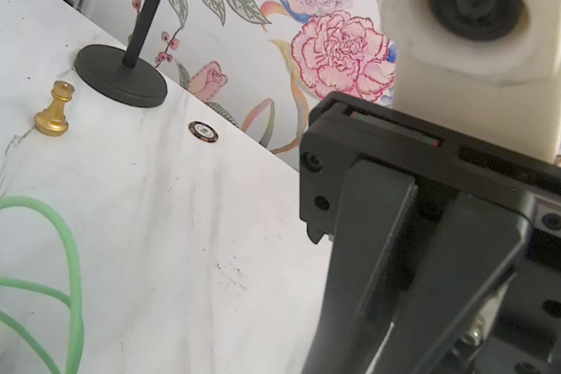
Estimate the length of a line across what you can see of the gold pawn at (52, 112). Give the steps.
Real size ≈ 5.0 cm
Opposite edges: (48, 136), (58, 80)
Apparent size = √((58 − 48)² + (136 − 80)²) = 57 px
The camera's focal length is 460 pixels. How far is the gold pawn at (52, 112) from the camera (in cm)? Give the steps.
Distance from the camera = focal length × real size ÷ apparent size = 460 × 5.0 ÷ 57 = 40.4 cm
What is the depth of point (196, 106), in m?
0.655
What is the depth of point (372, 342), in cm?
11.7
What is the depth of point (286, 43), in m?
0.710
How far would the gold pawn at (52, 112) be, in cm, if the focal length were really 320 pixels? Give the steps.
Distance from the camera = focal length × real size ÷ apparent size = 320 × 5.0 ÷ 57 = 28.1 cm
